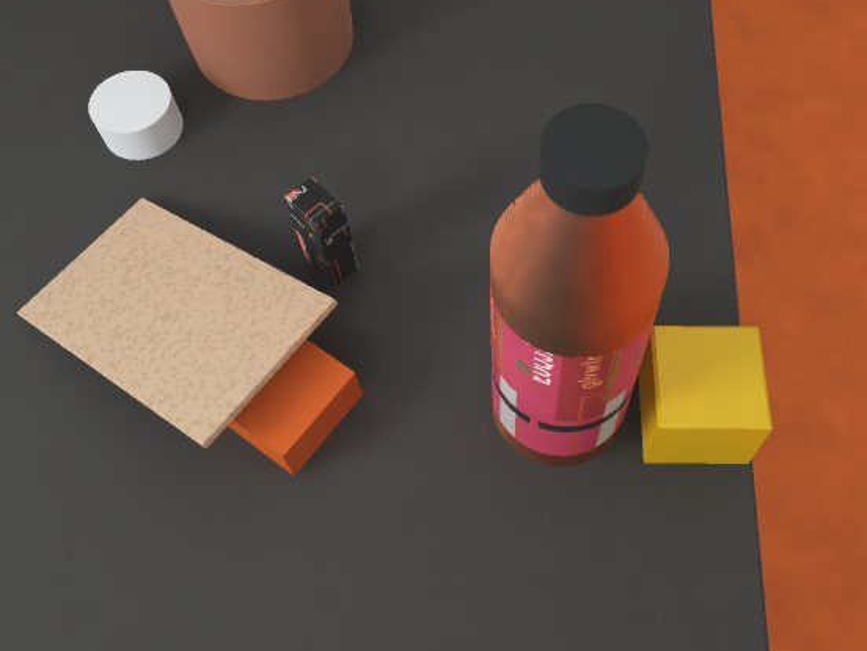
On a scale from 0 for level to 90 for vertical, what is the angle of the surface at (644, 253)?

66 deg

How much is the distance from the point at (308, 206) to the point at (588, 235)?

18cm

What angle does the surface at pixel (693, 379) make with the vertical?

90 deg

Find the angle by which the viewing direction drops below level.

63 deg

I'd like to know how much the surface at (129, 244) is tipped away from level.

16 deg

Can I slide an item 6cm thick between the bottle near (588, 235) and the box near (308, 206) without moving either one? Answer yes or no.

yes

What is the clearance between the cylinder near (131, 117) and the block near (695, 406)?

27cm

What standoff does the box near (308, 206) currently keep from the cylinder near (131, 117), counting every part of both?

10cm

